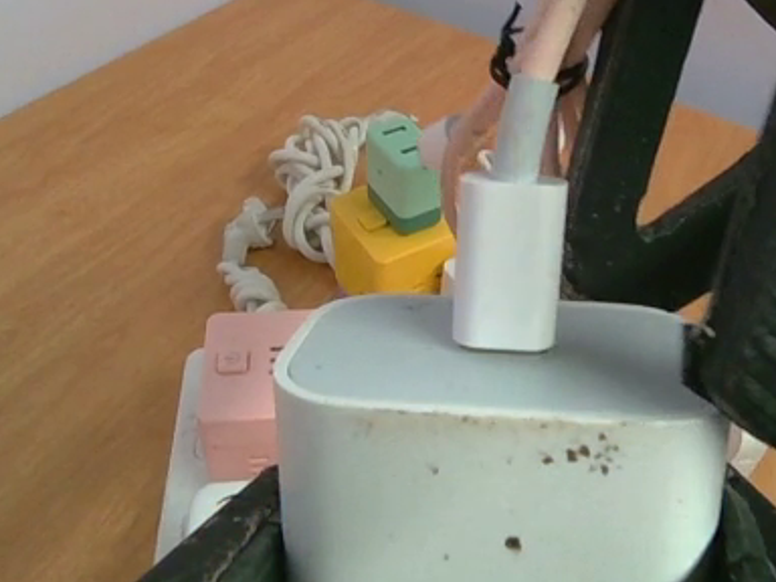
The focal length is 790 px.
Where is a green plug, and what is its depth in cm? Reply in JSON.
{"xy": [405, 195], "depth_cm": 38.6}
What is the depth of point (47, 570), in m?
0.342
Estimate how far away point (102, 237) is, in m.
0.503
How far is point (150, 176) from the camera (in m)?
0.555
